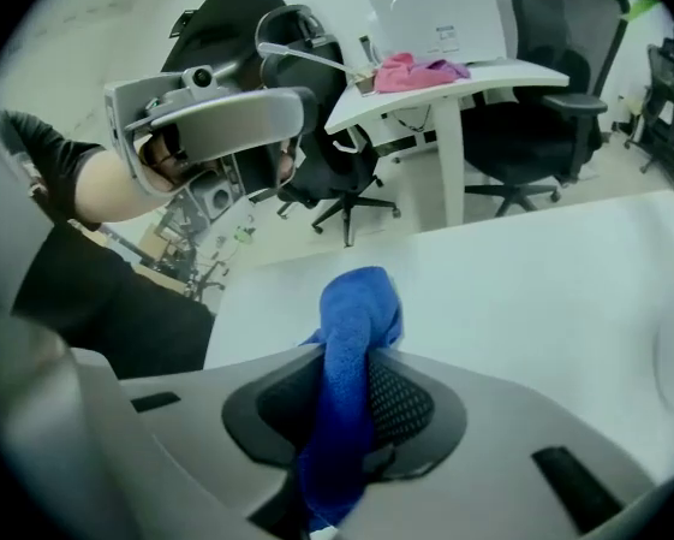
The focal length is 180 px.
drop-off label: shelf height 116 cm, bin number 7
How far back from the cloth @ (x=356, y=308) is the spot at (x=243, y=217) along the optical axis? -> approx. 209.7 cm
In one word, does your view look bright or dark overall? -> Bright
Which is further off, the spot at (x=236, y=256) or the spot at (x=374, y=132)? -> the spot at (x=236, y=256)
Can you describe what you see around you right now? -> My gripper is holding a blue cloth over a white table in what looks like an office. A person in dark clothing on the left is holding another gripper-like device with a camera on it. Behind them are black office chairs and another white table with a pink and purple cloth on it.
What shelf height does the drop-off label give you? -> 116 cm
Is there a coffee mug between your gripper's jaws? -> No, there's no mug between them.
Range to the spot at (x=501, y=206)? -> approx. 63.6 cm
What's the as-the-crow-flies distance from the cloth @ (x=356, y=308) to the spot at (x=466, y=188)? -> approx. 109.7 cm
